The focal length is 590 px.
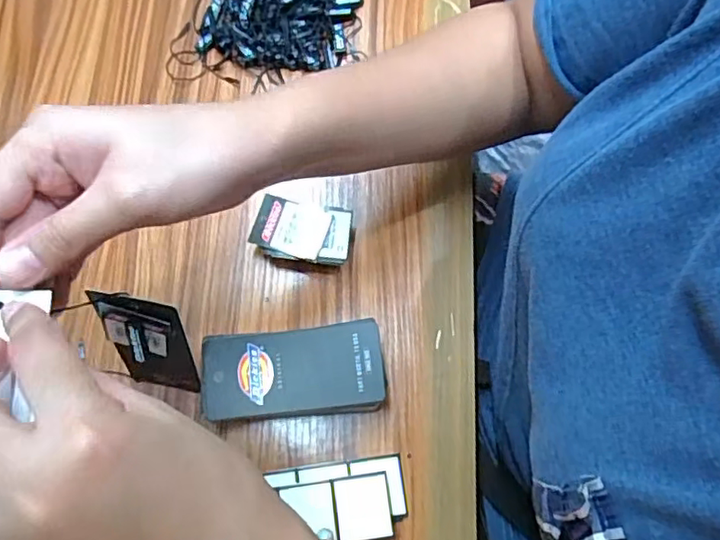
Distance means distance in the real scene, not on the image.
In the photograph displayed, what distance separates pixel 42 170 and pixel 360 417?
0.245m

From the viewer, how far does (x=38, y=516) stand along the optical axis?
6.36 inches

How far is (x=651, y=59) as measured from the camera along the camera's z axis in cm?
22.9

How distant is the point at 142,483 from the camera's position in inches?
6.86

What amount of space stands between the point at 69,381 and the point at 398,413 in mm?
247

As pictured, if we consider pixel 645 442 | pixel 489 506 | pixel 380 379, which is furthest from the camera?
pixel 489 506

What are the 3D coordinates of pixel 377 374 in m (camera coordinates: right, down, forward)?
(0.011, 0.065, 0.361)

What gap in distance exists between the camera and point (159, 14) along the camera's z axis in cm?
47.9

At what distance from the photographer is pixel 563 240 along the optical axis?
10.34 inches

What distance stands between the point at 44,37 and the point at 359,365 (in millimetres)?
372

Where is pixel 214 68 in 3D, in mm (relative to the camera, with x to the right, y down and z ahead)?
(-115, -159, 463)

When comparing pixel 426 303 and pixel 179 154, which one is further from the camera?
pixel 426 303

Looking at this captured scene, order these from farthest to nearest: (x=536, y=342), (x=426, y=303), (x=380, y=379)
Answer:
1. (x=426, y=303)
2. (x=380, y=379)
3. (x=536, y=342)

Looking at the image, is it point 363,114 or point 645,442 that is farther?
point 363,114

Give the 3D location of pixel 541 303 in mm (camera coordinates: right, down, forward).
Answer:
(85, 16, 276)

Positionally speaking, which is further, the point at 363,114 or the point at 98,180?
the point at 363,114

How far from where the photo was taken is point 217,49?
46.4cm

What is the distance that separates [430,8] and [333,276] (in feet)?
0.806

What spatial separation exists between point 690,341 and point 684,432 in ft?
0.105

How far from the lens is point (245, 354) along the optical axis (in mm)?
362

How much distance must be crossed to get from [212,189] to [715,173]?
0.606 feet

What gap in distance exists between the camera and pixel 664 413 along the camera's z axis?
0.703 ft

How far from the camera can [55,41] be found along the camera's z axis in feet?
1.546
